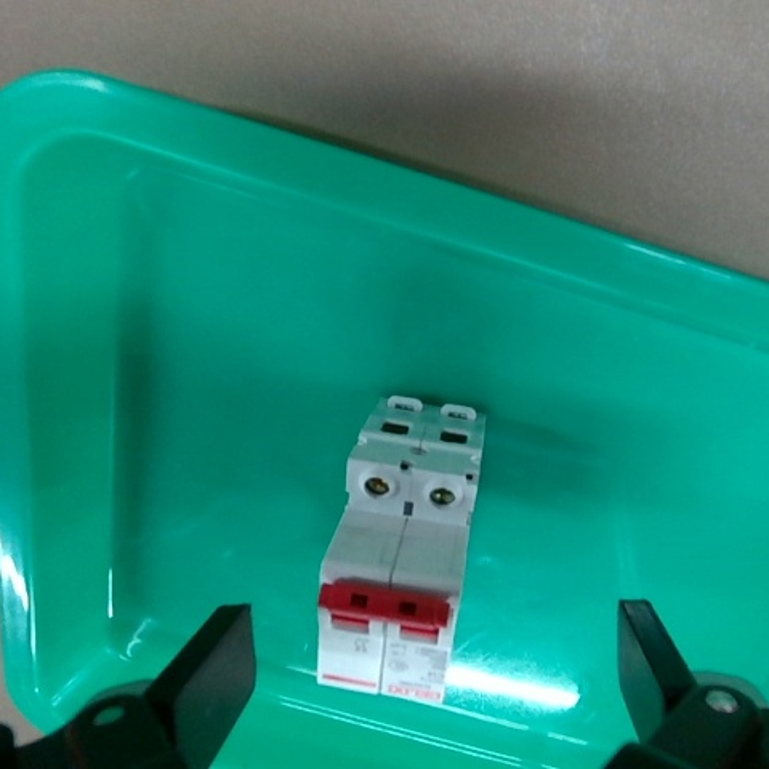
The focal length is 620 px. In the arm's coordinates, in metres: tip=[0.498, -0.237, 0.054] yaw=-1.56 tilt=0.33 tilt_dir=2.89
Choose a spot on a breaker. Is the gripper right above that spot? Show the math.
Breaker: at (393, 572)
Where the gripper would land: (435, 612)
Error right in the image ~ -0.010 m
Error up in the image ~ 0.017 m
Image right, in the arm's axes = (cos(yaw), sin(yaw)) = (cos(-1.56), sin(-1.56)) = (0.011, -1.000)
Image up, in the arm's axes = (-sin(yaw), cos(yaw)) = (1.000, 0.011)
Move = error right * image right + error up * image up = -0.010 * (0.011, -1.000) + 0.017 * (1.000, 0.011) = (0.017, 0.010) m
New position = tip + move = (0.498, -0.237) + (0.017, 0.010) = (0.515, -0.227) m
Distance to move = sqrt(0.017**2 + 0.010**2) = 0.01972 m
Lined up (within 0.02 m)? 0.01972 < 0.02, so yes
